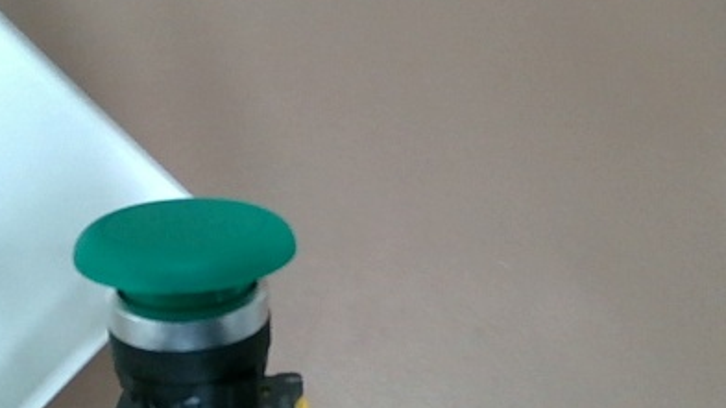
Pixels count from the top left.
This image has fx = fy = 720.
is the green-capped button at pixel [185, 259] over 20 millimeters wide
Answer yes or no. yes
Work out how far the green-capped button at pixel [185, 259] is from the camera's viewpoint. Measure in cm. 12.1 centimeters
